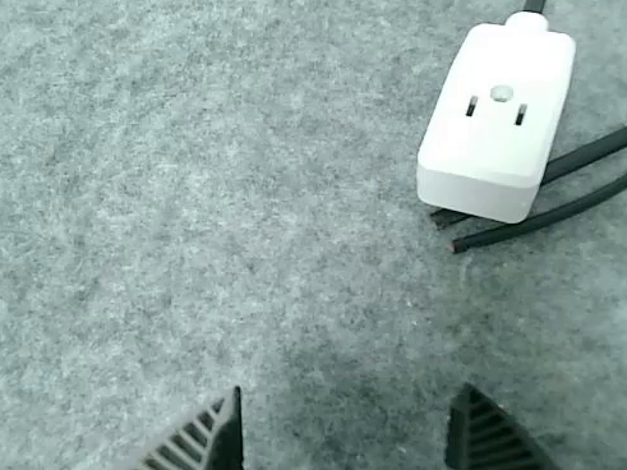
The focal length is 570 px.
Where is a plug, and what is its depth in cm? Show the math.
Position in the image: (487, 143)
Edge pixels: (440, 95), (554, 131)
Size in pixels = sqrt((554 - 440)^2 + (131 - 95)^2) = 120 px
Actual size ≈ 2.9 cm
Distance from the camera = focal length * actual size / size in pixels = 570 * 2.9 / 120 = 13.8 cm
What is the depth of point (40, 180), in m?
0.183
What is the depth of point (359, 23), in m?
0.181
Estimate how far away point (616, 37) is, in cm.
16.7
